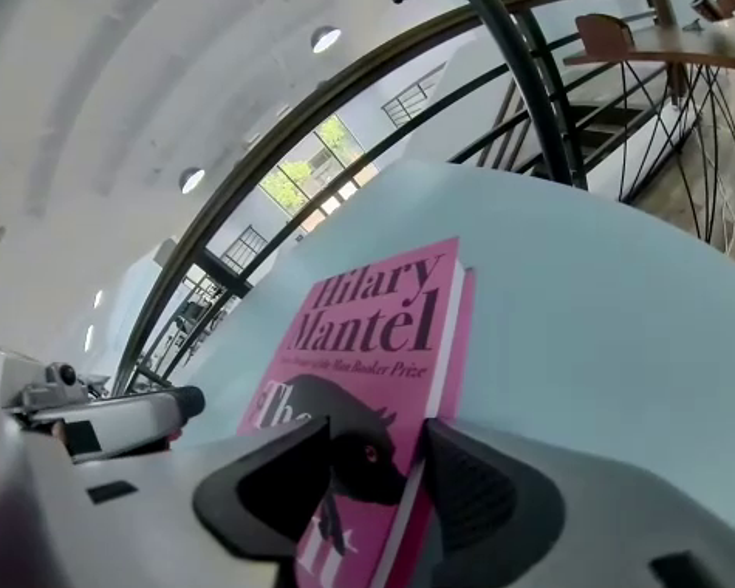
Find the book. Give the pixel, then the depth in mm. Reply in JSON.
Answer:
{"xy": [373, 317], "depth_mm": 136}

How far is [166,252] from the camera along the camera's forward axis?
14.865ft

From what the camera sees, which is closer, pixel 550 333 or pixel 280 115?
pixel 550 333

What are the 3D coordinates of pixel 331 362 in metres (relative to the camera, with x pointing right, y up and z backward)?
(-0.021, -0.041, -0.134)

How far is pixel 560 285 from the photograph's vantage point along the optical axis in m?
0.108

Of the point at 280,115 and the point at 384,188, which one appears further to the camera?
the point at 280,115

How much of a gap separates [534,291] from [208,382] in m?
0.559

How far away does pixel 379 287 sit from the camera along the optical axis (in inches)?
5.78

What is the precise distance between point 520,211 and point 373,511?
220 millimetres

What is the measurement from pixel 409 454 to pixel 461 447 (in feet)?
0.107

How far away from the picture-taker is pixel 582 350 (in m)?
0.082

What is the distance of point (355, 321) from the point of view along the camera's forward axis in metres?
0.143

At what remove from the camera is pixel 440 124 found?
1760mm

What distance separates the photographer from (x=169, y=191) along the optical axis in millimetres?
4296

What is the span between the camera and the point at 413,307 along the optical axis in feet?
0.408

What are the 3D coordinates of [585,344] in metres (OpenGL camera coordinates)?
(0.102, -0.023, -0.083)

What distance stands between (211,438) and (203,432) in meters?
0.052

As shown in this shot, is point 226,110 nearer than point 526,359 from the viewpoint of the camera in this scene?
No
